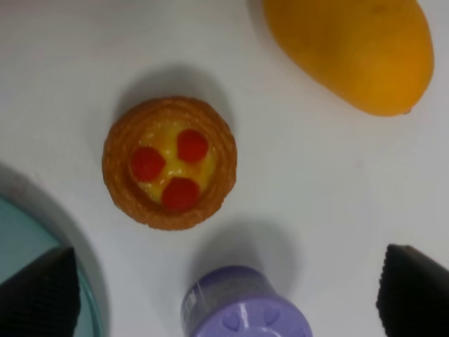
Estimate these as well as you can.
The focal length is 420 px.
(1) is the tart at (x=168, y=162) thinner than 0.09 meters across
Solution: yes
